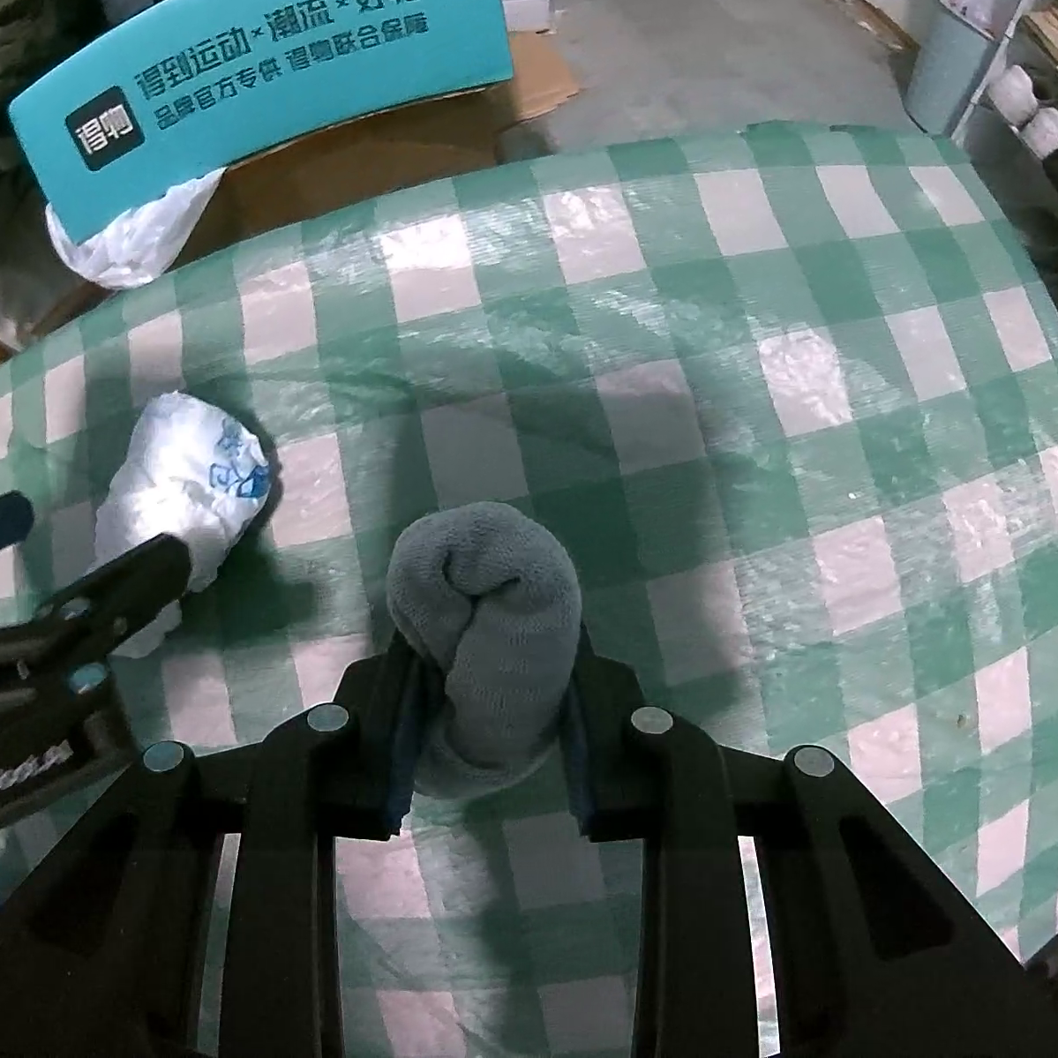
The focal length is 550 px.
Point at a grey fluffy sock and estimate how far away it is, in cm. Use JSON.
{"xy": [481, 586], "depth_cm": 9.2}
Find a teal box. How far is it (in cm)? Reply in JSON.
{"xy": [138, 95], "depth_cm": 22.5}
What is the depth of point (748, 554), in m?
0.159
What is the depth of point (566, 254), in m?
0.177
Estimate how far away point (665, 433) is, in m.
0.170
